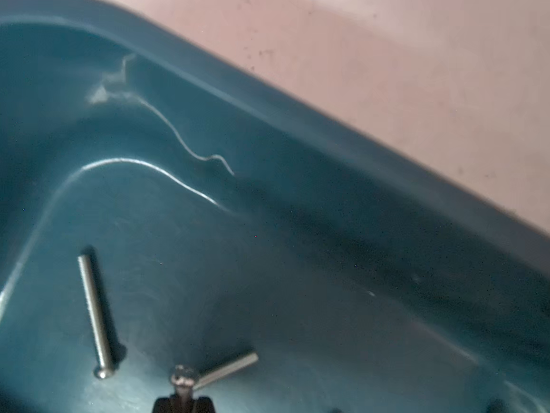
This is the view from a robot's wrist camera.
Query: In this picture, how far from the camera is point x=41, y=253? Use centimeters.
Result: Roughly 10.4 centimeters from the viewpoint.
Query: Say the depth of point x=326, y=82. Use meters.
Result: About 0.127 meters from the camera.
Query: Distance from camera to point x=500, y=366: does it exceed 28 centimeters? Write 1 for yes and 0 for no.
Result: 0
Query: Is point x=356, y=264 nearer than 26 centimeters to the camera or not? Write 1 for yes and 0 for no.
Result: 1
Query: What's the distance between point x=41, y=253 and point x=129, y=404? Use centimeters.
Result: 6.5 centimeters
